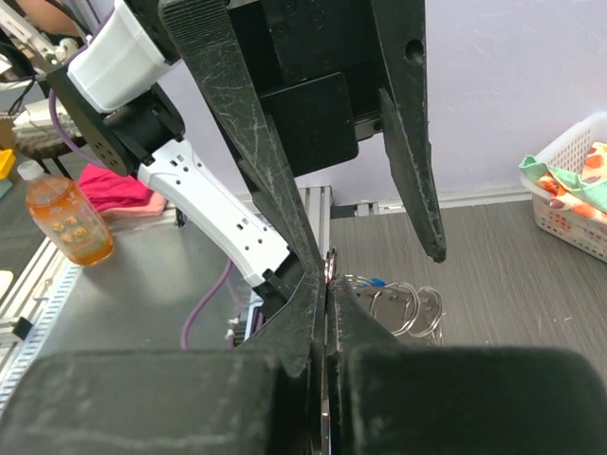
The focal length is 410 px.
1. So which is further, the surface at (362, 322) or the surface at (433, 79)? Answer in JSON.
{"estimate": "surface at (433, 79)"}
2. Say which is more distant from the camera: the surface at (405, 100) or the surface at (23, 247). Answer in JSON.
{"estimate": "surface at (23, 247)"}
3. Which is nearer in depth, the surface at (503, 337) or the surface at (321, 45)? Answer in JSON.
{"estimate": "surface at (321, 45)"}
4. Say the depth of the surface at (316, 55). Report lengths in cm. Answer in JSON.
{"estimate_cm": 17.1}
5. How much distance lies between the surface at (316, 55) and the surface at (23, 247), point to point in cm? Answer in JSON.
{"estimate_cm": 249.2}
